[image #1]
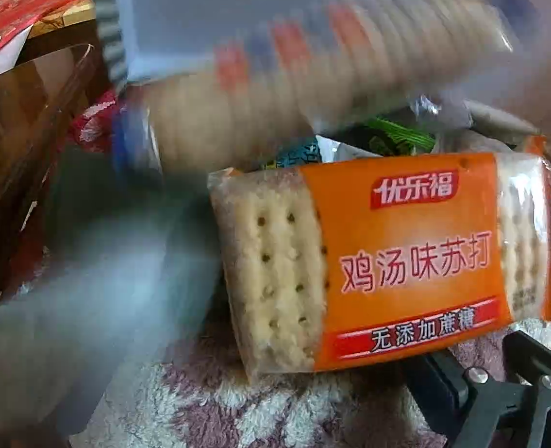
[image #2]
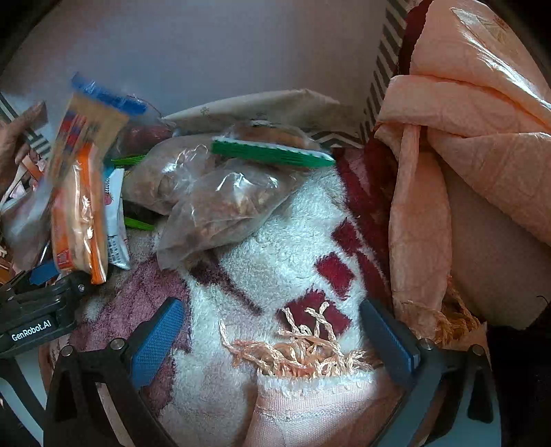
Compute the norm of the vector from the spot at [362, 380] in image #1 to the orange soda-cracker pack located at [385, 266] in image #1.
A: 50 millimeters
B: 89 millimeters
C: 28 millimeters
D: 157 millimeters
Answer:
A
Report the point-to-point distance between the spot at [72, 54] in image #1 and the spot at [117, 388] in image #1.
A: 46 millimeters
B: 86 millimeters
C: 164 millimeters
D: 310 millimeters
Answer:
D
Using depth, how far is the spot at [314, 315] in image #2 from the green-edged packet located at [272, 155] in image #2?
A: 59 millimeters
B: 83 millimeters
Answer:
B
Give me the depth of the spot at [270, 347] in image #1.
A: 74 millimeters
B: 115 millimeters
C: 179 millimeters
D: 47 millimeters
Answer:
A
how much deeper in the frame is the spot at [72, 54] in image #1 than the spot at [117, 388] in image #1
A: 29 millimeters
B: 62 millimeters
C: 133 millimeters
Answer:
C
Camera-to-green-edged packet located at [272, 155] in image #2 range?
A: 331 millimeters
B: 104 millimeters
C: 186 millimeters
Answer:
B
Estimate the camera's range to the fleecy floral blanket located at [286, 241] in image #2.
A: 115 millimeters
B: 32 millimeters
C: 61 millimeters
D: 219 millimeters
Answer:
A
